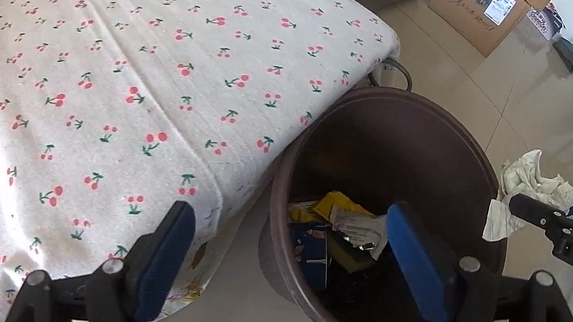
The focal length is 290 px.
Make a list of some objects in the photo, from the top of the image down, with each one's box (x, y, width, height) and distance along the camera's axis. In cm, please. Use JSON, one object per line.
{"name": "yellow plastic wrapper", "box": [311, 191, 63, 30], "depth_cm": 44.4}
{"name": "yellow plastic wrapper", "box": [288, 201, 33, 22], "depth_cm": 43.7}

